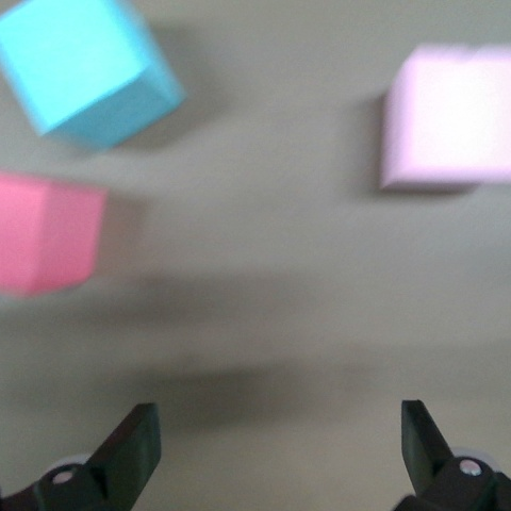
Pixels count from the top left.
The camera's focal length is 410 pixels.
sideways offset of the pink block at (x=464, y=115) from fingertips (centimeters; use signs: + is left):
-8.9
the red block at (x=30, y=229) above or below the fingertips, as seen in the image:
above
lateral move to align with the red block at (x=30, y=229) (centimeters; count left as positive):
13.3
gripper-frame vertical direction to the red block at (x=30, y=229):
up
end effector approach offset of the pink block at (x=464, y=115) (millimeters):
54
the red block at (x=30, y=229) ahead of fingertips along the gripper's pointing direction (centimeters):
5.8
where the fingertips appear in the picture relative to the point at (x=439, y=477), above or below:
above
